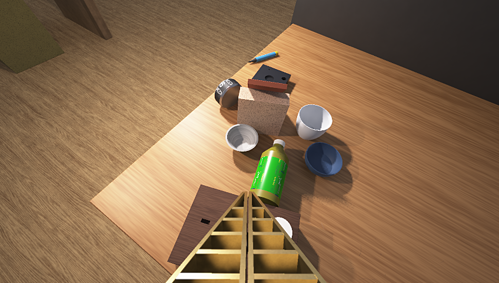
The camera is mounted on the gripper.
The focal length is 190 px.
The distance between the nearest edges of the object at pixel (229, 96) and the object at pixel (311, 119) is 180 millimetres.
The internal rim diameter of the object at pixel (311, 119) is 88 millimetres.
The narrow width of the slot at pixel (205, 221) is 7 millimetres.
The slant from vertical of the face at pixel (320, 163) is 90°.
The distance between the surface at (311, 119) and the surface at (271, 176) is 257 millimetres.
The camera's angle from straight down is 33°.
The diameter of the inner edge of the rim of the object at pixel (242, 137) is 77 millimetres.
